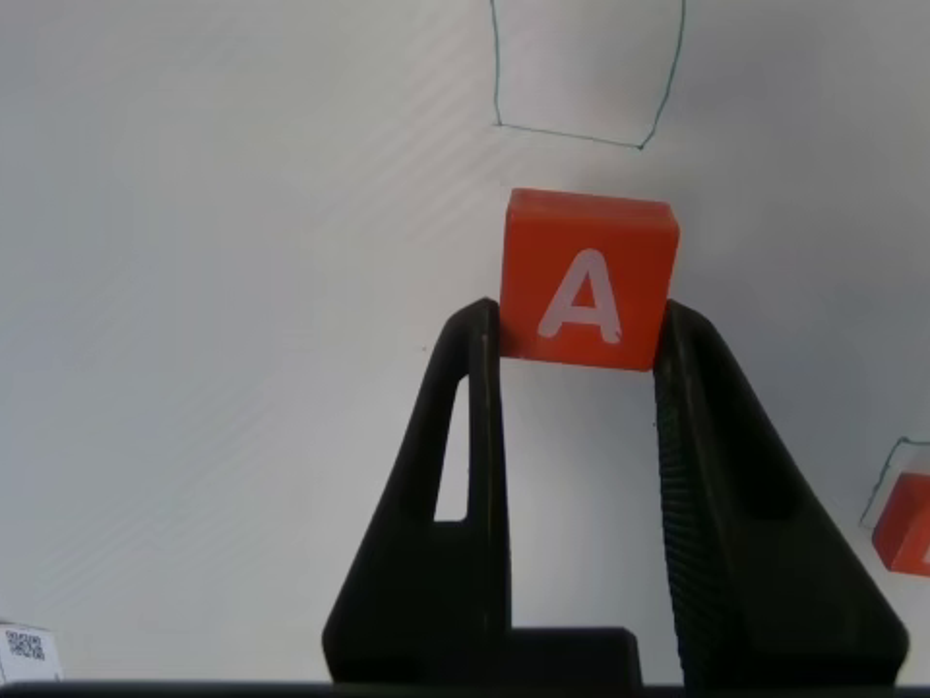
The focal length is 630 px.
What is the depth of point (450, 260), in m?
0.181
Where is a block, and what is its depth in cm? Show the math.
Pixel: (589, 243)
Edge pixels: (579, 362), (595, 196)
Span in pixels = √((595 − 579)² + (362 − 196)²) = 167 px
True span ≈ 3.1 cm
Depth = focal length × true span / span in pixels = 630 × 3.1 / 167 = 11.7 cm
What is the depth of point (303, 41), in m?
0.159
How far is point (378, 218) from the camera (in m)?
0.177
